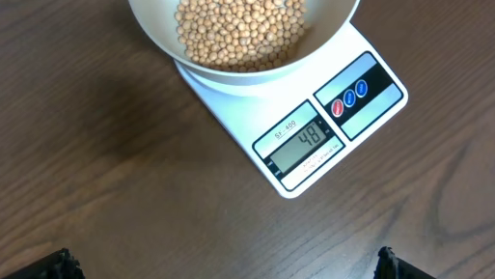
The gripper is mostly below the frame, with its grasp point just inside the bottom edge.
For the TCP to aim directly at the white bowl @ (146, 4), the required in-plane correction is 63 mm to the left and 75 mm up.
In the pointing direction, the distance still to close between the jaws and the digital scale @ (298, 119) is 203 mm.
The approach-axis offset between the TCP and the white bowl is 194 mm.
